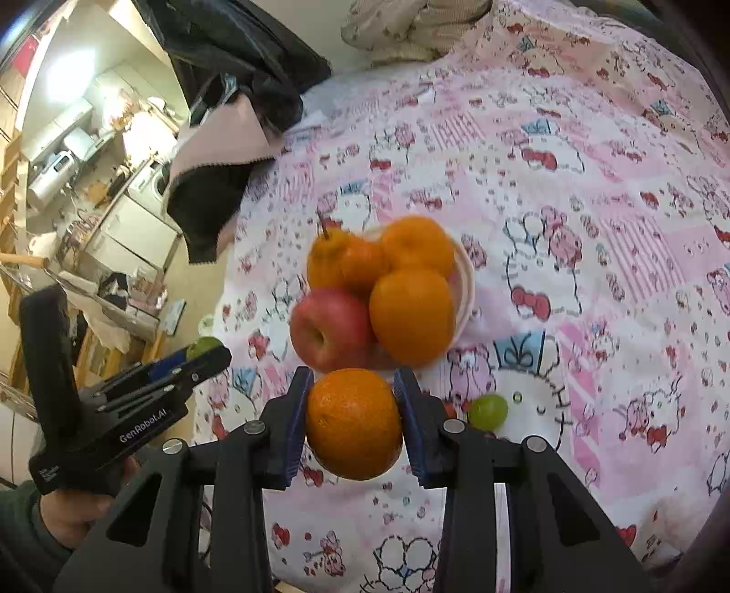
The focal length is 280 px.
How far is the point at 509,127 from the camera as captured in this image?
1.093ft

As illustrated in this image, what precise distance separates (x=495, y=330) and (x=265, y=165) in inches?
24.14

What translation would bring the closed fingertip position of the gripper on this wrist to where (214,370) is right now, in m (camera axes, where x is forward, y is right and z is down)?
(0.053, -0.102, 0.012)

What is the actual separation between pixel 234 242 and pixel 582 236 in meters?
0.589

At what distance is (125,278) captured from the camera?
178.3 cm

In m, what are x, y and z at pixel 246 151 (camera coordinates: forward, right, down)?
(0.523, -0.236, -0.335)

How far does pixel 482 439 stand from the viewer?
0.070 meters

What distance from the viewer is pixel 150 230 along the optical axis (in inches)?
83.70

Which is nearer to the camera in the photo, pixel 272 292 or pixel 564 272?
pixel 564 272

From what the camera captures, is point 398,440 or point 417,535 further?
point 417,535

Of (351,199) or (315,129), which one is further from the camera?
(315,129)

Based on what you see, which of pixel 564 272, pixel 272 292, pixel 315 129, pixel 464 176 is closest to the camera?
pixel 564 272

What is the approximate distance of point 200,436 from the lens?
34.0cm

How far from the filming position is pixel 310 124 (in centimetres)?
70.7

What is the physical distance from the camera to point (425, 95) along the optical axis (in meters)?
0.489

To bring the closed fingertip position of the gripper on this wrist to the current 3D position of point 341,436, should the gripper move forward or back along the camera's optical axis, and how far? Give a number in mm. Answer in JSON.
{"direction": "back", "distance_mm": 44}

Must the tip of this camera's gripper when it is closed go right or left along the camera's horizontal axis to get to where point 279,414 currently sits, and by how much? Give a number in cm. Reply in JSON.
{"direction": "left", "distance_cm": 2.5}

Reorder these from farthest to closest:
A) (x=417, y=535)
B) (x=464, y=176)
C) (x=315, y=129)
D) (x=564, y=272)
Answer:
1. (x=315, y=129)
2. (x=464, y=176)
3. (x=564, y=272)
4. (x=417, y=535)

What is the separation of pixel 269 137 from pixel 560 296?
700mm

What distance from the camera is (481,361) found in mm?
236

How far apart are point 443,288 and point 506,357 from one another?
0.091 m

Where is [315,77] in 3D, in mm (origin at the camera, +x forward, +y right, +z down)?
(1064, -189, -1131)

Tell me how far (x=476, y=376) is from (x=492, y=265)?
11.9cm

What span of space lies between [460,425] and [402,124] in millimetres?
563

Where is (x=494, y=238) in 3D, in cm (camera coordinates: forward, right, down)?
(28.2, 15.9, -7.2)

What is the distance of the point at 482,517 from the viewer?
1.70 inches

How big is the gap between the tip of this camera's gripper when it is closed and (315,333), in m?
0.118
